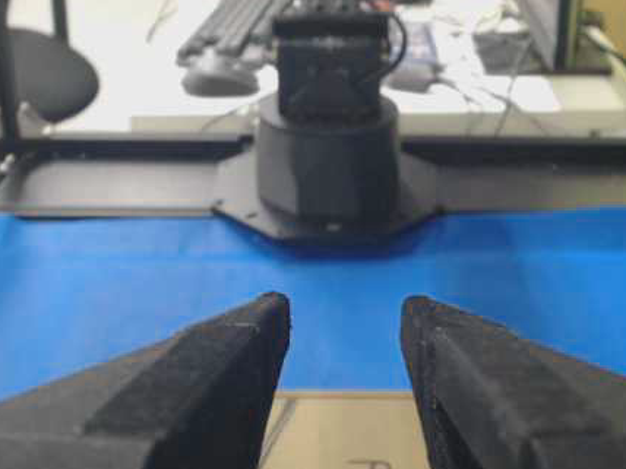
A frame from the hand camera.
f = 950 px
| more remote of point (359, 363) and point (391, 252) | Point (391, 252). |
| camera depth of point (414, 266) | 65.6 cm. |
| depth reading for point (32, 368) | 54.9 cm. |
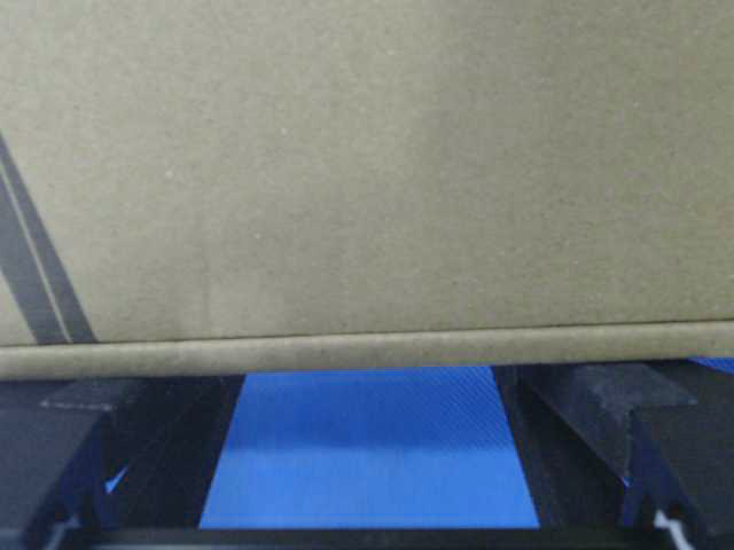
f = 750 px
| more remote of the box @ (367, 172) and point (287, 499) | Point (287, 499). |
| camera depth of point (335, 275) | 9.6 cm. |
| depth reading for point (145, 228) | 9.2 cm. |
